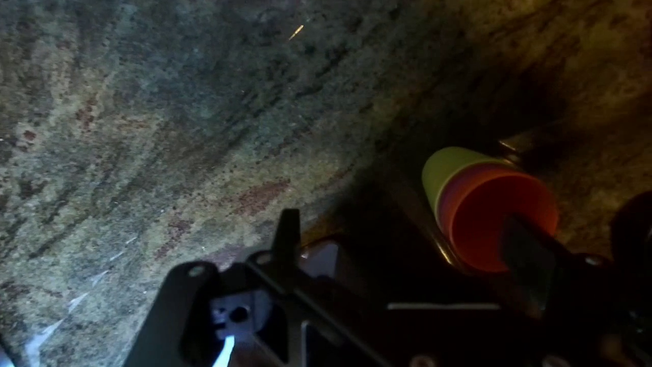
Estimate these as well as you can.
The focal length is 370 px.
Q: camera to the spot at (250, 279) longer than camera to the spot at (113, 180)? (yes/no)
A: No.
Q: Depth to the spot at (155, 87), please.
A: 34.2 centimetres.
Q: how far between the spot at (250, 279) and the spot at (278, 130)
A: 26.2 centimetres.
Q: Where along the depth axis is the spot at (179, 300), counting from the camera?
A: 9.5 centimetres.
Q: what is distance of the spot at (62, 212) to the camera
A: 38.1 centimetres.
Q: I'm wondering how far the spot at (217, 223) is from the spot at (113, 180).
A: 10.9 centimetres.
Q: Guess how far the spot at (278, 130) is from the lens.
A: 35.8 centimetres.
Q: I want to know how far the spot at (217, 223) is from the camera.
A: 38.9 centimetres.
